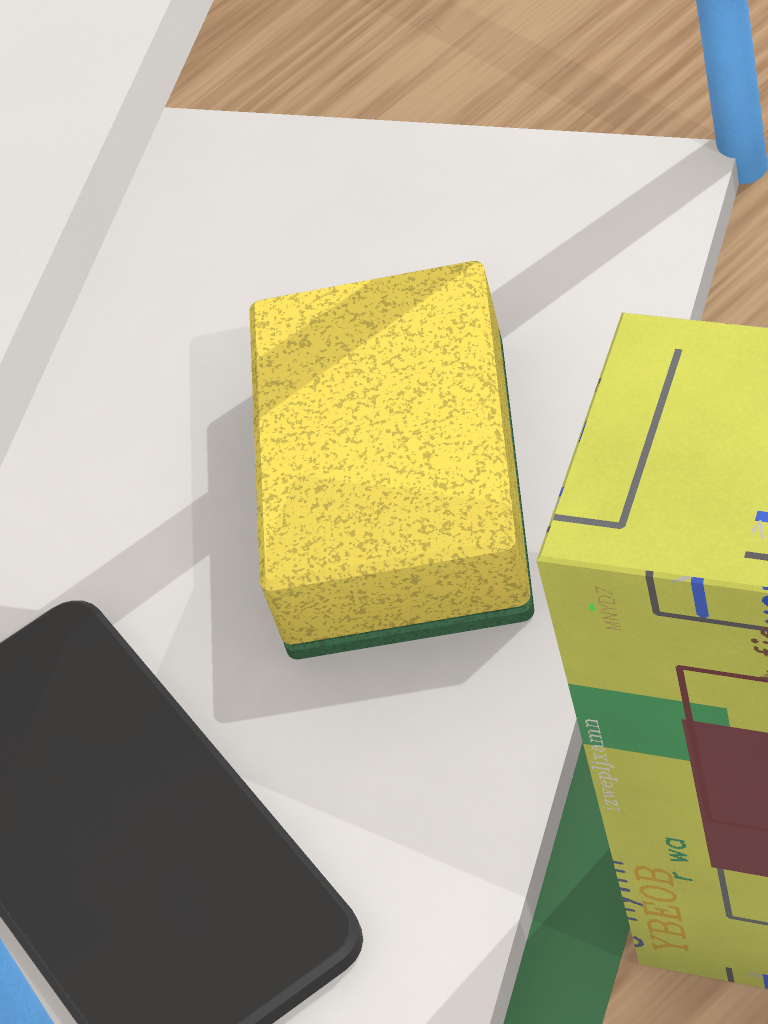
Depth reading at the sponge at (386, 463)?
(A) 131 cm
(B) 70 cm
(B)
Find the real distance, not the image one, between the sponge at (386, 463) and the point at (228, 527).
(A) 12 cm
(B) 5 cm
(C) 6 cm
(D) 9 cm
(C)
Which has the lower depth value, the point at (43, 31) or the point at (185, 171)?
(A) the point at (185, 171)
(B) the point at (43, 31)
(B)
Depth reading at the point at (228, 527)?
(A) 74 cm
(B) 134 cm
(A)
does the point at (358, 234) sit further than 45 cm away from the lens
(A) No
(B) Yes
(B)
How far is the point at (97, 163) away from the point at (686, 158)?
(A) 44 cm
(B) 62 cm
(A)
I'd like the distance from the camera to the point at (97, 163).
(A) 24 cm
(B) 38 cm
(B)
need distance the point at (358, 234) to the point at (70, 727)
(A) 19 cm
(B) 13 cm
(A)
